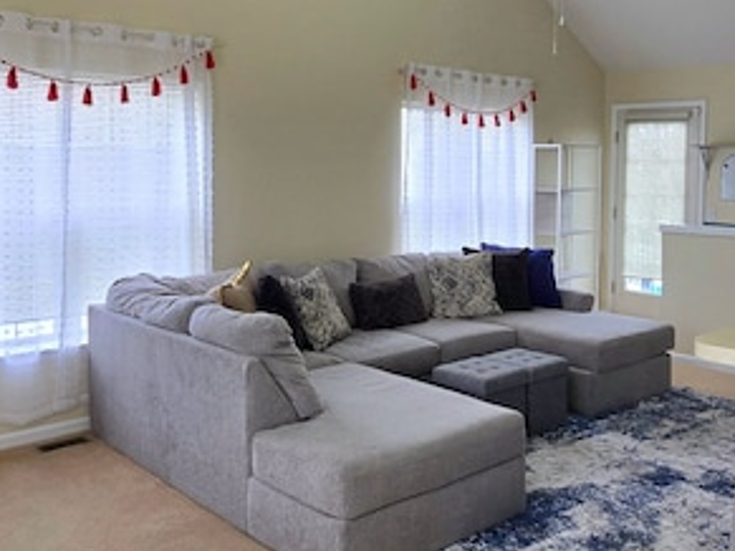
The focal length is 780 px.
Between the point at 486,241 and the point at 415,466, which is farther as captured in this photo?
the point at 486,241

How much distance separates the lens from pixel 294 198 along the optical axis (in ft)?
15.8

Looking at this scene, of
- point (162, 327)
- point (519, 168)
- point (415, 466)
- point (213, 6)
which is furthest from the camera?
point (519, 168)

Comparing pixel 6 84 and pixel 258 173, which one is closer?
pixel 6 84

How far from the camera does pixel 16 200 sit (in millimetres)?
3668

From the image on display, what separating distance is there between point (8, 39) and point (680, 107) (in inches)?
206

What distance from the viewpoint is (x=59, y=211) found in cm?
379

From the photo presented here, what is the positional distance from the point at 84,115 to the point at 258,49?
3.81 feet

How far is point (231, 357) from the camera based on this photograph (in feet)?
9.79

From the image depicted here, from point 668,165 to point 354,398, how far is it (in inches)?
178

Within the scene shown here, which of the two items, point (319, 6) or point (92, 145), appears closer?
point (92, 145)

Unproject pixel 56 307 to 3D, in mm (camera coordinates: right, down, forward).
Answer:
(-1562, 147, 3889)

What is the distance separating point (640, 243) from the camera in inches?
273

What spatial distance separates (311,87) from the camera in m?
4.80

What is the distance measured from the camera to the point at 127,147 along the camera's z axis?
3999mm

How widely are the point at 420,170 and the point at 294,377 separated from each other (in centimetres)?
281

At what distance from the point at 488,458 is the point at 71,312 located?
2.19m

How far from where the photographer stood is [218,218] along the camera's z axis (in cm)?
445

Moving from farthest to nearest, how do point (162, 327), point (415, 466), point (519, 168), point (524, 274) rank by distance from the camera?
1. point (519, 168)
2. point (524, 274)
3. point (162, 327)
4. point (415, 466)

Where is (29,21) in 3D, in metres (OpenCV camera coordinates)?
(-1.62, -1.22, 3.56)

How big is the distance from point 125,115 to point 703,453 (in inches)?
131

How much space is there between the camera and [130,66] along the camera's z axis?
155 inches

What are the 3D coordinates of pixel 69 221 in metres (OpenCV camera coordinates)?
(-1.50, -0.28, 3.85)
